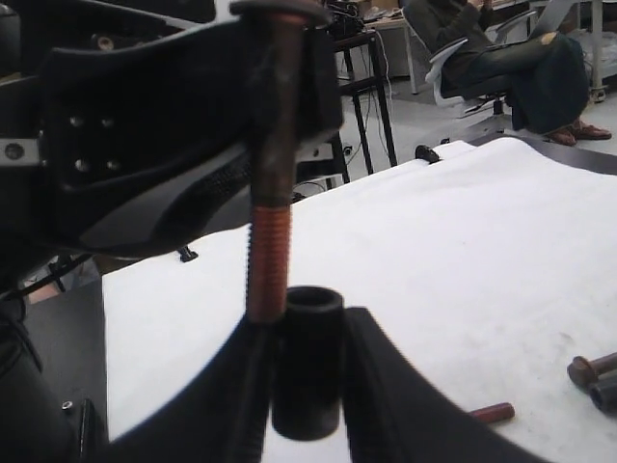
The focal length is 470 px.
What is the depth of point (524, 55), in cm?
232.6
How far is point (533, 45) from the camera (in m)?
2.313
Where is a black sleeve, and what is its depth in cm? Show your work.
Location: (307, 362)
Edges: (302, 441), (317, 287)
Apparent size = √((317 − 302)² + (441 − 287)²) = 155 px
Physical size ≈ 3.5 cm
Distance from the camera = focal length × physical size ÷ apparent size = 470 × 3.5 ÷ 155 = 10.6 cm
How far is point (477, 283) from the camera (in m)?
0.440
